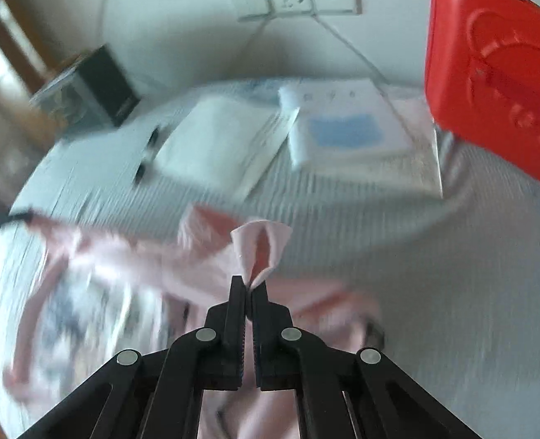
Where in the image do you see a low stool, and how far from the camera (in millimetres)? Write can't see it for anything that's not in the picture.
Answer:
can't see it
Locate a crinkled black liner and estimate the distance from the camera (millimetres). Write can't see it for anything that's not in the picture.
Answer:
can't see it
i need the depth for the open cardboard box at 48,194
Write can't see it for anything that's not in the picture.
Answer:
can't see it
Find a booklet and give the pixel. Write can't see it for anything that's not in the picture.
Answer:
344,129
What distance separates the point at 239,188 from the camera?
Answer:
287 mm
